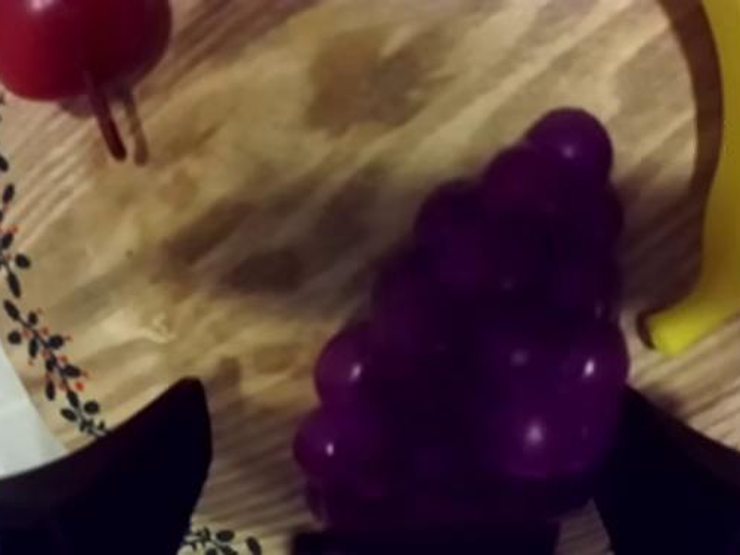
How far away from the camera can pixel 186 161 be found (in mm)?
160

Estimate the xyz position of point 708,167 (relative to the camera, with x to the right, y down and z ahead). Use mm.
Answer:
(88, -29, 128)

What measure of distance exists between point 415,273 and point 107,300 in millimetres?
114

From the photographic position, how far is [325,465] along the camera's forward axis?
11.4 cm

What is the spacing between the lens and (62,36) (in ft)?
0.392

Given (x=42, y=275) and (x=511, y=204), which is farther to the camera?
(x=42, y=275)

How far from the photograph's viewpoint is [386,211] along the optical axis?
151 mm

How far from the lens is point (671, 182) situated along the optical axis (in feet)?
0.430

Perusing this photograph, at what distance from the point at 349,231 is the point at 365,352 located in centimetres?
5.0

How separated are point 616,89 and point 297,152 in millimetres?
86

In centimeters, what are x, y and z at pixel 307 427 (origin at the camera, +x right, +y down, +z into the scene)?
(-1.3, 3.2, 11.8)

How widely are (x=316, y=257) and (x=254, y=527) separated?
0.315 ft

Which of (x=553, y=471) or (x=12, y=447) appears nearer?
(x=553, y=471)

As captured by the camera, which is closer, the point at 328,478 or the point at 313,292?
the point at 328,478

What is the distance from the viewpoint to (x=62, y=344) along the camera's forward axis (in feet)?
0.590

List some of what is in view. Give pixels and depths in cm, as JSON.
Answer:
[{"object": "grapes", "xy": [505, 369], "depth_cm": 10.1}]

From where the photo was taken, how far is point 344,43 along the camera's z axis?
0.467ft

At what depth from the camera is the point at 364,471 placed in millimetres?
110
